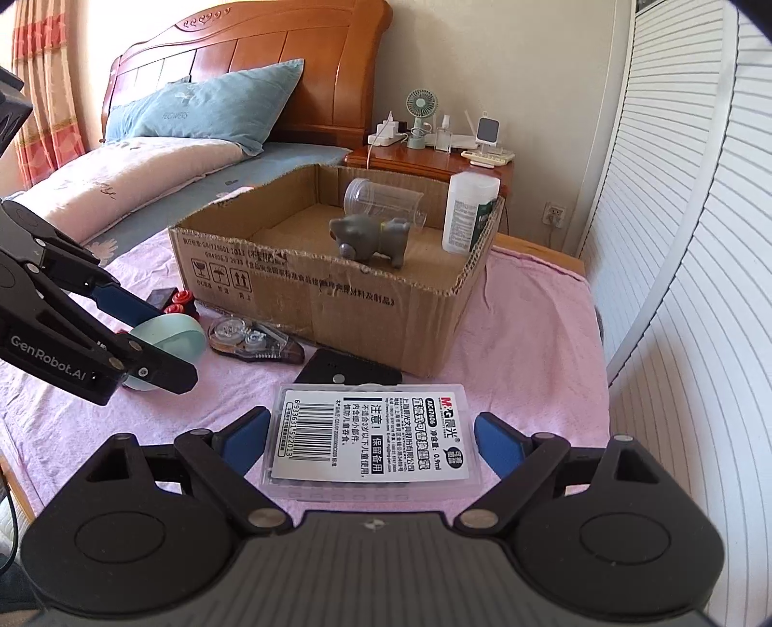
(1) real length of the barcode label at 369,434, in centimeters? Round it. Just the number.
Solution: 8
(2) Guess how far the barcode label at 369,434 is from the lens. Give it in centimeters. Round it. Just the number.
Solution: 13
